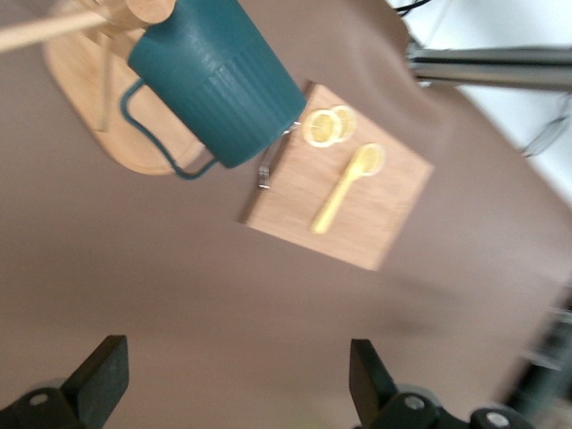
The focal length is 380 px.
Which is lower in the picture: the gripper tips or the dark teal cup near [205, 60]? The gripper tips
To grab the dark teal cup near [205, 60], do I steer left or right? Left
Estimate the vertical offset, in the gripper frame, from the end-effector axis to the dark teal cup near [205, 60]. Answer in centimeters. Up: 14.8 centimeters
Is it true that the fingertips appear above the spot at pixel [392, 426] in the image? Yes
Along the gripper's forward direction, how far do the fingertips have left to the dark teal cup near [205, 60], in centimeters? 6.8 centimeters
